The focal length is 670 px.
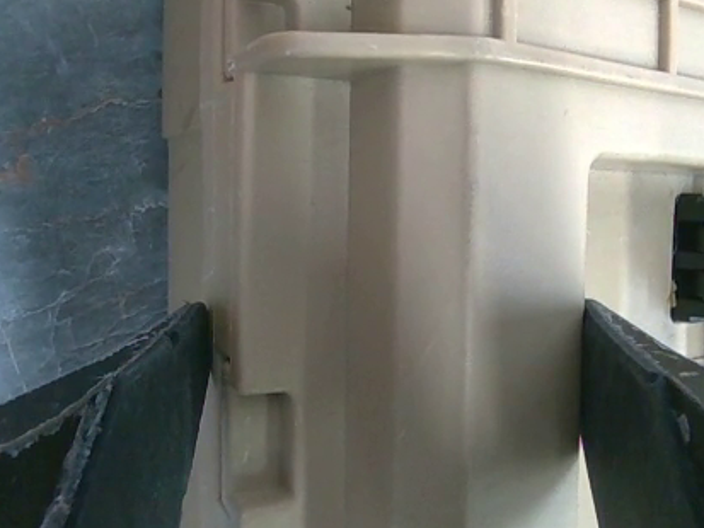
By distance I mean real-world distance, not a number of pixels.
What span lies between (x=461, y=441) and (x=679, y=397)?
0.041 m

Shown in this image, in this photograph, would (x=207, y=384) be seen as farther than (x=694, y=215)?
No

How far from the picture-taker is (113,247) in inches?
11.77

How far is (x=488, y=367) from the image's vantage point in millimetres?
119

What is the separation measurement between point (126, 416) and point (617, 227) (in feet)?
0.411

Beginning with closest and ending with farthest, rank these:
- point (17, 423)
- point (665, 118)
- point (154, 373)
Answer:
point (17, 423)
point (154, 373)
point (665, 118)

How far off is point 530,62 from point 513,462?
0.074 meters

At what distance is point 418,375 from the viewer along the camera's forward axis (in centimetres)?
11.9

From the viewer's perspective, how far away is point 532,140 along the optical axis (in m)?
0.122

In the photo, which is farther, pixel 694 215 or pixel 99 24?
pixel 99 24

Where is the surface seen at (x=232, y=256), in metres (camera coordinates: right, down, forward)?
(-0.022, -0.002, 0.127)

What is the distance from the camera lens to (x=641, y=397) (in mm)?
98

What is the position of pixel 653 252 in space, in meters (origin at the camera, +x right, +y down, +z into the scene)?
(0.082, -0.003, 0.176)

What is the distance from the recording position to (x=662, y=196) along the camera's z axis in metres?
0.176

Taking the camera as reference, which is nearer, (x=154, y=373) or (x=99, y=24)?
(x=154, y=373)

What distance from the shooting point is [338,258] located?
0.131m

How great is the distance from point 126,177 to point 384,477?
0.713 feet

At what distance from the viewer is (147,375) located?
0.363 feet

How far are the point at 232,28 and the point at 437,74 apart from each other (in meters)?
0.040

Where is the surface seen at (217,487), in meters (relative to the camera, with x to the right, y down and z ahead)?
(-0.026, 0.044, 0.137)

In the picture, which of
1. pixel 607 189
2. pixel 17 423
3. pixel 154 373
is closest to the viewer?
pixel 17 423

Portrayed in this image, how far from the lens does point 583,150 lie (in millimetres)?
129

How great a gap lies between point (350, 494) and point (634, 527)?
0.053 meters
